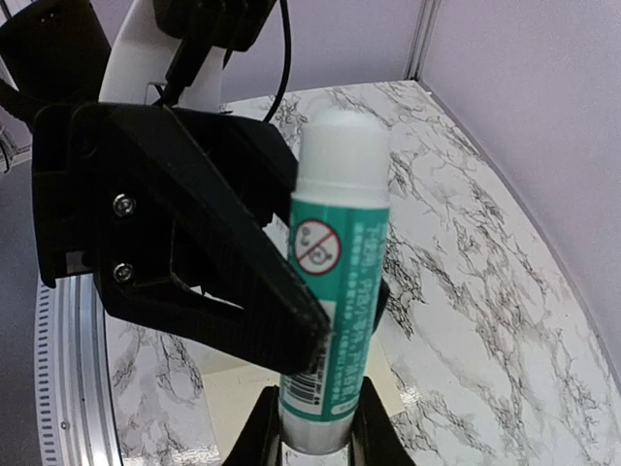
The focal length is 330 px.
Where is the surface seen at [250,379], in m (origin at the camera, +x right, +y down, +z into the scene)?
(-0.060, 0.172, 0.360)

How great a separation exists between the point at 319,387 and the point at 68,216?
95 millimetres

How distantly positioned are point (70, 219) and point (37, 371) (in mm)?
428

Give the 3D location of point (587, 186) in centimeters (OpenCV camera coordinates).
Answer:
(45.8, -7.0, 39.9)

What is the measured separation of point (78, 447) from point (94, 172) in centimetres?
41.1

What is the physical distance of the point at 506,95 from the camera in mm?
523

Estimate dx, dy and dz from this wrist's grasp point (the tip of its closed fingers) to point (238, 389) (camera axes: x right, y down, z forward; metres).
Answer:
(-0.075, 0.131, 0.259)

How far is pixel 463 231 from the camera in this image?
492mm

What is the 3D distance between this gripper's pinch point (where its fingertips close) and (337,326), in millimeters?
47

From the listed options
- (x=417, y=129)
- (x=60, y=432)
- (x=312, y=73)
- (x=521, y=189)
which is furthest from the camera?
(x=312, y=73)

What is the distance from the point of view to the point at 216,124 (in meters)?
0.11

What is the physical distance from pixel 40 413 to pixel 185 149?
47.3 centimetres

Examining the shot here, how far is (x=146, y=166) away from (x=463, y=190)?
0.57m

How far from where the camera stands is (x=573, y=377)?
352 millimetres

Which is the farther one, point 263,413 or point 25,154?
point 25,154

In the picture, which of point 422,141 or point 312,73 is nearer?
point 422,141

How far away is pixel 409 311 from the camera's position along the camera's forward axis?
1.366 ft

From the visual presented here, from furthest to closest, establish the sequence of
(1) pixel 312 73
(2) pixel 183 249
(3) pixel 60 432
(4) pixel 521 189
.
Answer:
1. (1) pixel 312 73
2. (4) pixel 521 189
3. (3) pixel 60 432
4. (2) pixel 183 249

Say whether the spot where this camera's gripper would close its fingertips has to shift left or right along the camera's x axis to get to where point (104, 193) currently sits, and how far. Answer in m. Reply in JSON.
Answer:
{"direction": "left", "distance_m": 0.056}

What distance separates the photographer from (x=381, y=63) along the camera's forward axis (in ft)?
2.47

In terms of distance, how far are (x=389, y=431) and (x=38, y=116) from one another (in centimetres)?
13.2

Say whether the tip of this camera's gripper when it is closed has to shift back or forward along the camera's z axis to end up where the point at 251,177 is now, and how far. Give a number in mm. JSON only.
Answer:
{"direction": "forward", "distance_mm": 18}

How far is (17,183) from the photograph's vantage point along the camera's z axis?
52.7cm

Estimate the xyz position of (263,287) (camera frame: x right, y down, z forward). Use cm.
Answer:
(-0.7, 1.1, 6.2)

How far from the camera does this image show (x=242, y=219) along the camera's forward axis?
0.225 feet

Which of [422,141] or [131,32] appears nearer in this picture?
[131,32]

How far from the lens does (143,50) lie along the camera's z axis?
3.88 inches
